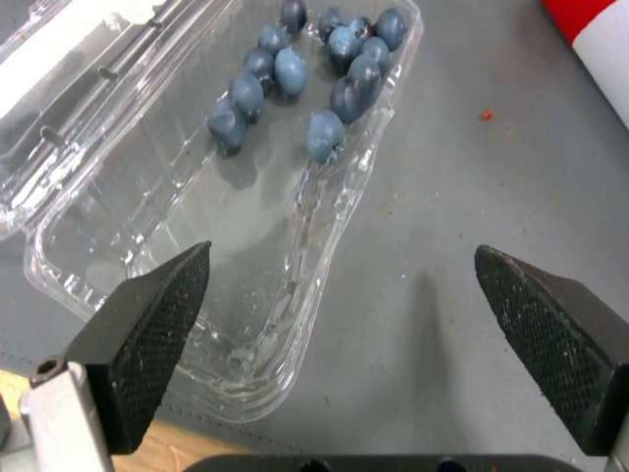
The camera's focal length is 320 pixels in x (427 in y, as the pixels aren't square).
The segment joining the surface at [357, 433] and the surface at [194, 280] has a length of 0.072 m.
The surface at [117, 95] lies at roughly 0.183 m from the camera.
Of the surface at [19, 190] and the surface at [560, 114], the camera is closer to the surface at [19, 190].
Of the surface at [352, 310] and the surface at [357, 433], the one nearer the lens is the surface at [357, 433].
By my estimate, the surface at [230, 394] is 0.121 m from the camera.
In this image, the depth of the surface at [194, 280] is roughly 0.106 m.
